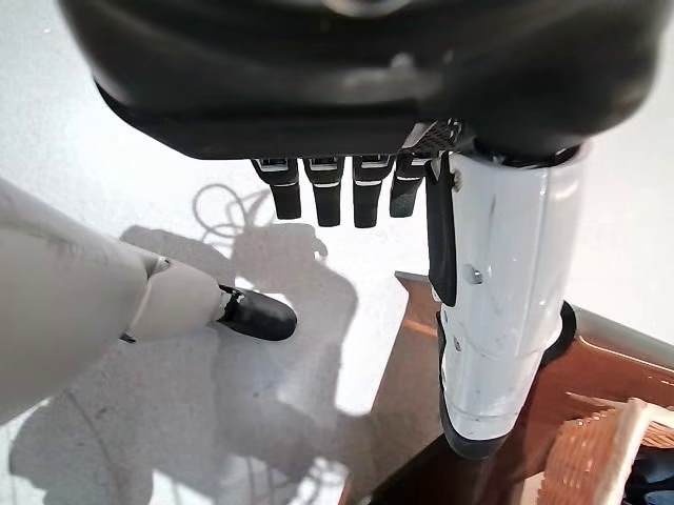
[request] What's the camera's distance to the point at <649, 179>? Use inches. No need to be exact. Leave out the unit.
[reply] 27
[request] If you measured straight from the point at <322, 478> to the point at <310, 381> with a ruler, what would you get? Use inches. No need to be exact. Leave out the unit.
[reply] 5
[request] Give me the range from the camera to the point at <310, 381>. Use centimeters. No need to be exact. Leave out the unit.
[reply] 45
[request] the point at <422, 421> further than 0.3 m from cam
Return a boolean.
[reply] true
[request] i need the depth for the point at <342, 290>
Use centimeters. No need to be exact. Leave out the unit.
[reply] 49
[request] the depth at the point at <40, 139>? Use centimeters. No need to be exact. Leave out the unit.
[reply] 42
